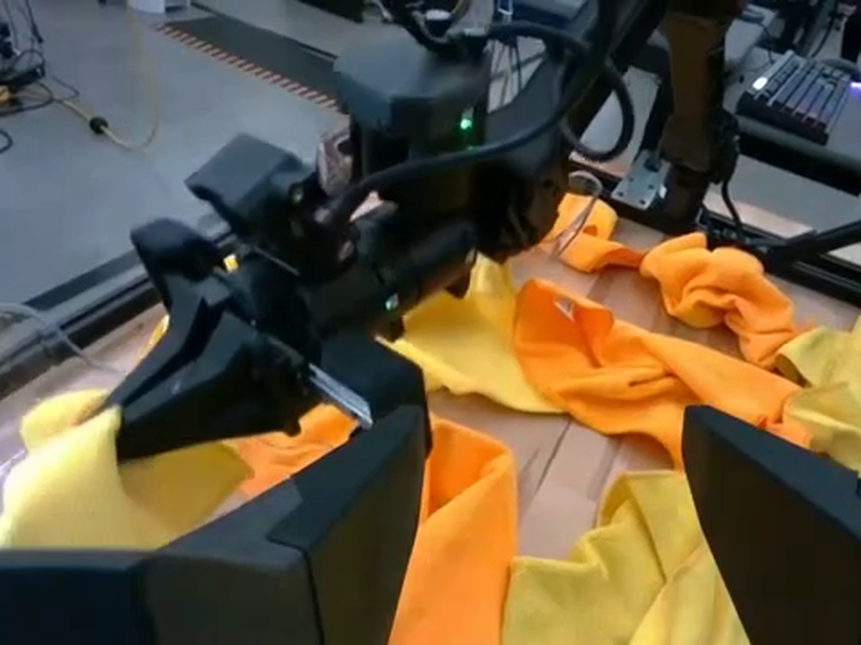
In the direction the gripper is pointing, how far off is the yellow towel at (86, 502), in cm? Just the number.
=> 8.2
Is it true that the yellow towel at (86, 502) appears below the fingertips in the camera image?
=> yes
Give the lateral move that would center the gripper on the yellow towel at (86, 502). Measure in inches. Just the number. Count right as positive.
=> -6.5
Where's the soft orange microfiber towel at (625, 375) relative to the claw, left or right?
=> right
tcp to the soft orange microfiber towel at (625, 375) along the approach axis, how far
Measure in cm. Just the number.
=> 35.1
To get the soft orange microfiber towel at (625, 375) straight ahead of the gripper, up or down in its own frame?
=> down
